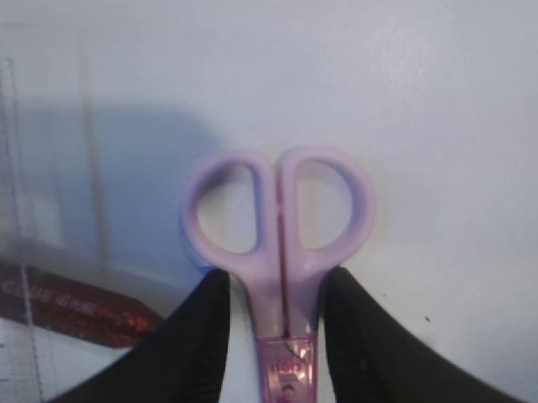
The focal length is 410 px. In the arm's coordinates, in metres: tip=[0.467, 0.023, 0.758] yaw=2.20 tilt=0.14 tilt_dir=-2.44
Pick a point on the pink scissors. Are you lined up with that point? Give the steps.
Pink scissors: at (277, 227)
Going straight down, the gripper lands at: (276, 296)
Gap right in the image ≈ 0.000 m
Gap up in the image ≈ 0.024 m
Image right, in the arm's axes = (cos(yaw), sin(yaw)) = (cos(2.20), sin(2.20)) = (-0.589, 0.808)
Image up, in the arm's axes = (-sin(yaw), cos(yaw)) = (-0.808, -0.589)
Move = gap right * image right + gap up * image up = 0.000 * (-0.589, 0.808) + 0.024 * (-0.808, -0.589) = (-0.019, -0.014) m
Goal = tip + move = (0.467, 0.023) + (-0.019, -0.014) = (0.448, 0.009) m
Distance to move = sqrt((-0.019)^2 + (-0.014)^2) = 0.024 m
Lined up (within 0.02 m)? 0.024 >= 0.02, so no
